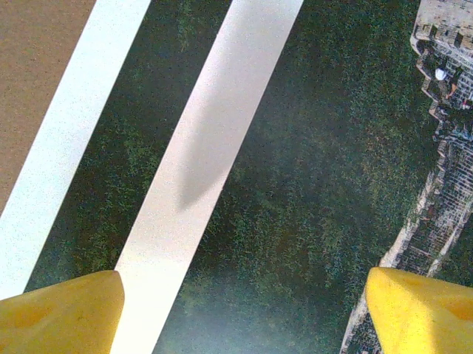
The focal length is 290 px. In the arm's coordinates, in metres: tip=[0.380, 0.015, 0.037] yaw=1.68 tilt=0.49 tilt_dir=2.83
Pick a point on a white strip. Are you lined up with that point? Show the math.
White strip: at (176, 210)
Where the gripper would land: (232, 262)
Gap right in the picture ≈ -0.022 m
Gap up in the picture ≈ 0.022 m
Picture right, in the arm's axes = (cos(yaw), sin(yaw)) = (cos(1.68), sin(1.68)) = (-0.109, 0.994)
Picture up, in the arm's axes = (-sin(yaw), cos(yaw)) = (-0.994, -0.109)
Move = gap right * picture right + gap up * picture up = -0.022 * (-0.109, 0.994) + 0.022 * (-0.994, -0.109) = (-0.019, -0.024) m
Goal = tip + move = (0.380, 0.015) + (-0.019, -0.024) = (0.361, -0.009) m
Length of the move = sqrt((-0.019)^2 + (-0.024)^2) = 0.031 m
Lined up (within 0.02 m)? 0.031 >= 0.02, so no
